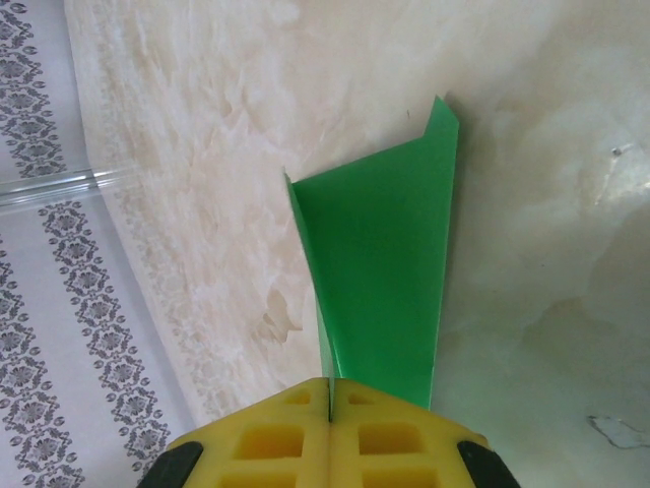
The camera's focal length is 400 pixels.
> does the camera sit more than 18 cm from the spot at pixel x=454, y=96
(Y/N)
N
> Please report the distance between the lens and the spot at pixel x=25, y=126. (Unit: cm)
58.8
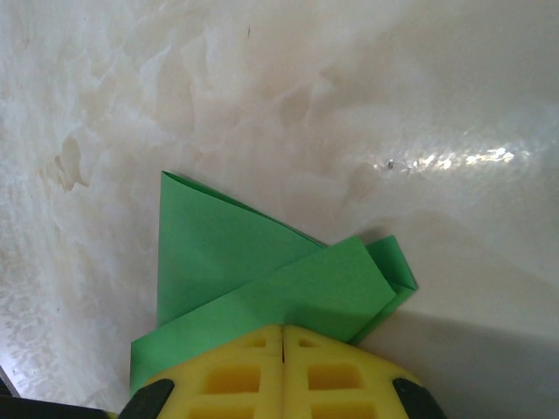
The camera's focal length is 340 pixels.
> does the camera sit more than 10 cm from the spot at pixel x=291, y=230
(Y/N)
N
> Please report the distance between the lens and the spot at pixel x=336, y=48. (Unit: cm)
7.0
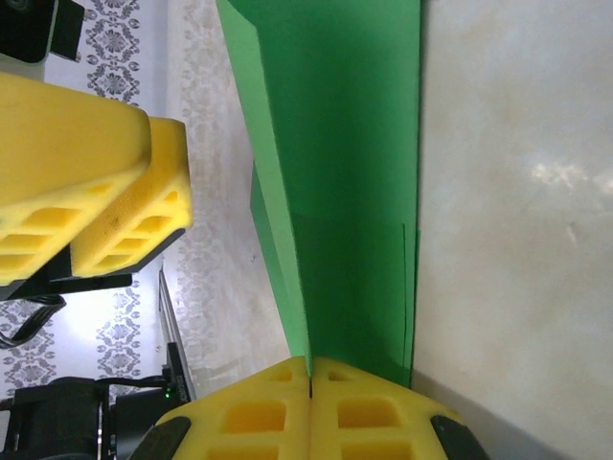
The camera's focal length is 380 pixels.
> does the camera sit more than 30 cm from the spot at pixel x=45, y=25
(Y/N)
N
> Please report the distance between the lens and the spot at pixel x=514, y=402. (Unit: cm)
6.0
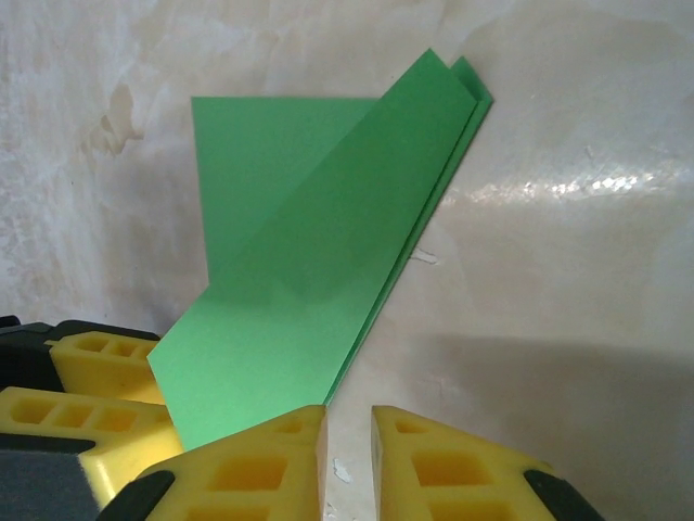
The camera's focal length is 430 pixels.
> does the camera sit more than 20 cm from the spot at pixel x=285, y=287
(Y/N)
N
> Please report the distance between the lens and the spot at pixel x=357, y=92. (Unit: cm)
10.3
